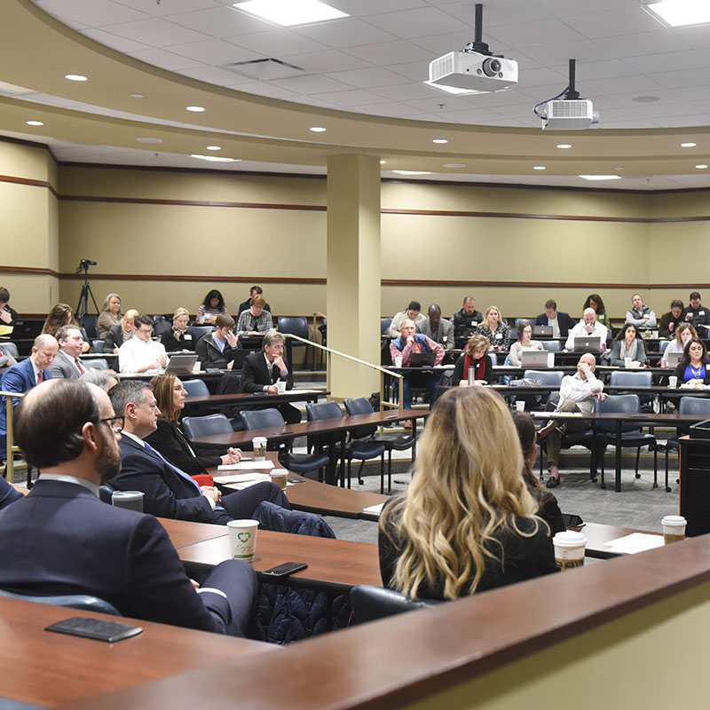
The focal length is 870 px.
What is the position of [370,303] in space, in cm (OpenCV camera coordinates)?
(20, -67, 1135)

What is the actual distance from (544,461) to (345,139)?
14.6ft

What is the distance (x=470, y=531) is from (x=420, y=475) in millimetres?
209

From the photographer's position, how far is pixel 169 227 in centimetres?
1395

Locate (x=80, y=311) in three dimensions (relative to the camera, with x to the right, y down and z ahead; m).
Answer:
(-4.21, -0.66, 13.34)

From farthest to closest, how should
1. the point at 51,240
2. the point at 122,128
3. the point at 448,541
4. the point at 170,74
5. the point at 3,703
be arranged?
1. the point at 51,240
2. the point at 122,128
3. the point at 170,74
4. the point at 448,541
5. the point at 3,703

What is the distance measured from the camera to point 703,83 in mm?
7992

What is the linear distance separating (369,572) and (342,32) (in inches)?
196

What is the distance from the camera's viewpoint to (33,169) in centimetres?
1202

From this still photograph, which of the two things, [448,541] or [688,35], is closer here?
[448,541]

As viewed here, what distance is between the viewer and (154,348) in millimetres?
9203

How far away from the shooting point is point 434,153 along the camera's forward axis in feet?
37.3

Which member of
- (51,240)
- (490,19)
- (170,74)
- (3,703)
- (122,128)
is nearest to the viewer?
(3,703)

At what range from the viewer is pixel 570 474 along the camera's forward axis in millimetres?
8953

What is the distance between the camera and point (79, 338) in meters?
6.78

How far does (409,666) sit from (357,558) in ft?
6.53

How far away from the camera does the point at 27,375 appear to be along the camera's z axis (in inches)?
255

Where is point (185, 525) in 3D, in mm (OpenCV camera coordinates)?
(-658, 665, 3393)

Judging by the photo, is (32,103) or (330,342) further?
(330,342)

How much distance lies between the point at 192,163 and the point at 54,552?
40.6ft

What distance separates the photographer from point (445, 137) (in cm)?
1025

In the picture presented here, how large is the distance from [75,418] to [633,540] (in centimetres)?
222

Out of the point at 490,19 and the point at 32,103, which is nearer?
the point at 490,19
